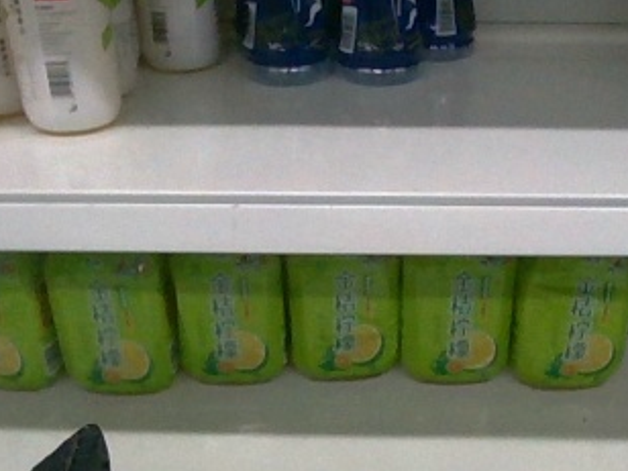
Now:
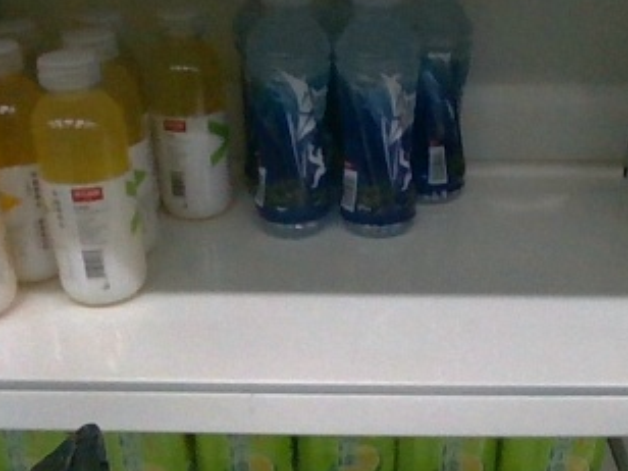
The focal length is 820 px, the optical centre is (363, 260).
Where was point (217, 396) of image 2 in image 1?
[196, 208]
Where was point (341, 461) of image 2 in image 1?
[339, 343]
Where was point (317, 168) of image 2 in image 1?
[312, 3]
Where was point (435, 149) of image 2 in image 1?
out of view
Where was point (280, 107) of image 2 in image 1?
out of view
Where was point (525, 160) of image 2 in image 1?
[539, 22]
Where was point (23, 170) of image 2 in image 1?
out of view
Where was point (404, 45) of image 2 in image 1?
out of view
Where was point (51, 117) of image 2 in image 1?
out of view
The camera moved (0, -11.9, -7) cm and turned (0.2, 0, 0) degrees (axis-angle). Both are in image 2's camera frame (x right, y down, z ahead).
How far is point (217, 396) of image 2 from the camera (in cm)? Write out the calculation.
Match in image 1: (196, 208)
Lens distortion: small
Without the rotation = (196, 208) rotated by (-0.2, 0, 0) degrees = (196, 211)
Parallax in y = 211 - 396 = -185 px
Pixels from centre = 211 - 260 = -49 px
Depth = (focal length * move down - pixels from centre * move ahead) / parallax = (820 * (-11.9) - (-49) * (-7)) / (-185) = (-9758 - 343) / (-185) = -10101 / (-185) = 54.6 cm
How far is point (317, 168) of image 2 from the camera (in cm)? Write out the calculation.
Match in image 1: (312, 3)
Lens distortion: small
Without the rotation = (312, 3) rotated by (-0.2, 0, 0) degrees = (312, 6)
Parallax in y = 6 - 168 = -162 px
Pixels from centre = 6 - 260 = -254 px
Depth = (focal length * move down - pixels from centre * move ahead) / parallax = (820 * (-11.9) - (-254) * (-7)) / (-162) = (-9758 - 1778) / (-162) = -11536 / (-162) = 71.2 cm
